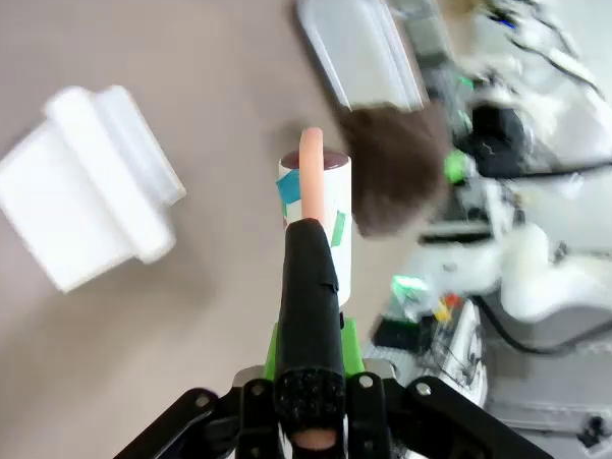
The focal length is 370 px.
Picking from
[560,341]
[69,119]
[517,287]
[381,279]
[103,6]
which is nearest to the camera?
[69,119]

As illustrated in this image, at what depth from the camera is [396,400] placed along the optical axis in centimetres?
10.2

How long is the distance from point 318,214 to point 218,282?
8.19 inches

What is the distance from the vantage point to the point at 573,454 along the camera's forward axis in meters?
1.83

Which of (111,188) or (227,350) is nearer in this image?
(111,188)

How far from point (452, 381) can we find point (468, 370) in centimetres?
14.3

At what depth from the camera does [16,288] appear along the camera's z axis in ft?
0.68

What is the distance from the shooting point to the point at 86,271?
0.752 ft

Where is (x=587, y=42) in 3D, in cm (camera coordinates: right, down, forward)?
(252.0, -175.8, 231.6)

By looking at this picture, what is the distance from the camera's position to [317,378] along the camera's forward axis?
9.7 cm

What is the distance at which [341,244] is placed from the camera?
0.22 metres

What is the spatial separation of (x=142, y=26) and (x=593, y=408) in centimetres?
349.3

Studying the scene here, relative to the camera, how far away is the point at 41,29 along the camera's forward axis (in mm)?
216

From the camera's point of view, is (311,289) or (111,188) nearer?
(311,289)

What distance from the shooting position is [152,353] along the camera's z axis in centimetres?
29.2

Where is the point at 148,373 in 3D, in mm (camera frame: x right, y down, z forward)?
(-140, 125, 287)

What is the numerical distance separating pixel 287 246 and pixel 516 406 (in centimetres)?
339.0

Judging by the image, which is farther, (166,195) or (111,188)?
(166,195)

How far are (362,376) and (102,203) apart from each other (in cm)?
18.6

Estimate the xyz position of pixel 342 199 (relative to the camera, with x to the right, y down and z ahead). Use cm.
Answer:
(2.2, -1.8, 21.9)

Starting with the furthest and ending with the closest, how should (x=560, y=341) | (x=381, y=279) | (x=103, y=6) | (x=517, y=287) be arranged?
(x=560, y=341), (x=517, y=287), (x=381, y=279), (x=103, y=6)

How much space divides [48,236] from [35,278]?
3.7 centimetres

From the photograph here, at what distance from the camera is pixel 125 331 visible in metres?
0.28
